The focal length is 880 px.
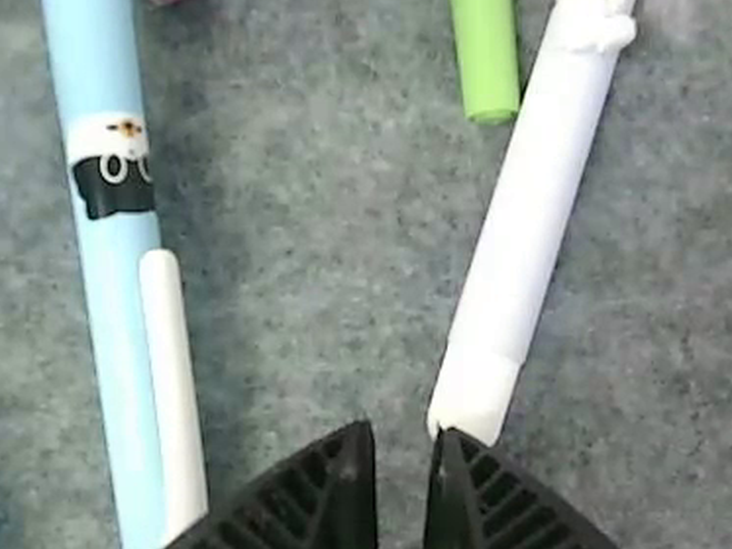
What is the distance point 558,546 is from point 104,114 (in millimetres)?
80

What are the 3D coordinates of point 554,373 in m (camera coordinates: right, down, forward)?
(0.030, 0.016, 0.137)

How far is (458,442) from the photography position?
0.388 ft

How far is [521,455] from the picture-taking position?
0.14 metres

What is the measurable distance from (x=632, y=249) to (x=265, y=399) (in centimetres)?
6.3

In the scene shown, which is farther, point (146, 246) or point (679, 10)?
point (679, 10)

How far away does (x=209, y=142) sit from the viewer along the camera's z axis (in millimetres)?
141

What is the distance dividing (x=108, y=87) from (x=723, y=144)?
0.10 metres

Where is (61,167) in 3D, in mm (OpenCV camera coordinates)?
(-46, -16, 140)

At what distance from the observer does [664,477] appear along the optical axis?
0.14 metres

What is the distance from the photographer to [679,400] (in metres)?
0.14

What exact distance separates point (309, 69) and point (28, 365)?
2.44 inches

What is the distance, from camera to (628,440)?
0.14 m

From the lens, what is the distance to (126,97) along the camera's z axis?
0.12 meters

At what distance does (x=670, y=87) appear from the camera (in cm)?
14.3

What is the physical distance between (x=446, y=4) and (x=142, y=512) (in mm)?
90

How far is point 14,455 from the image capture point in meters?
0.14

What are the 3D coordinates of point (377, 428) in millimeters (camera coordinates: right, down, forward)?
(2, 24, 136)

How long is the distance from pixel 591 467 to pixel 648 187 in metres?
0.05
